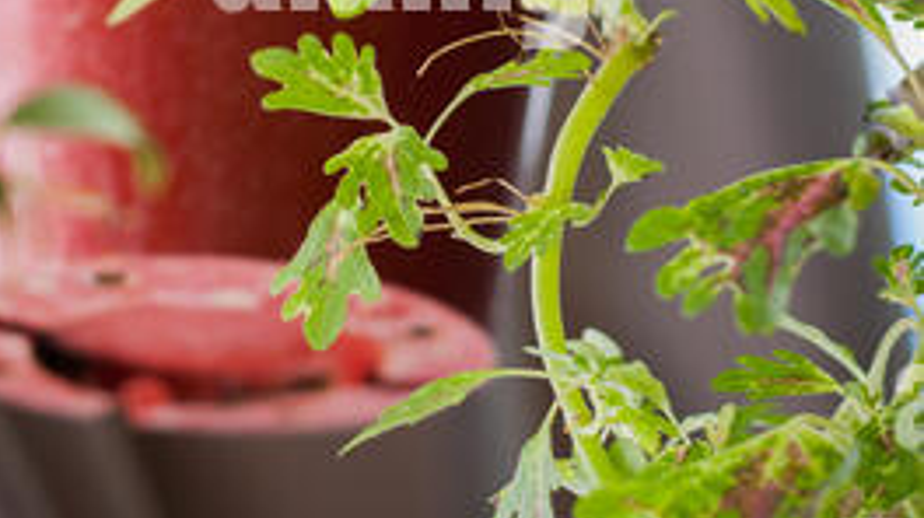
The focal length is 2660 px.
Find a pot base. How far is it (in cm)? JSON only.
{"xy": [190, 348], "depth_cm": 64.4}
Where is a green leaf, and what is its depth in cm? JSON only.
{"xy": [757, 236], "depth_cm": 47.9}
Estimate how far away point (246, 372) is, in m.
0.652
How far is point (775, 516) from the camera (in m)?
0.475
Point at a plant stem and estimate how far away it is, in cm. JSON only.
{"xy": [561, 194], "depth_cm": 54.1}
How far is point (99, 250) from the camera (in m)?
0.591
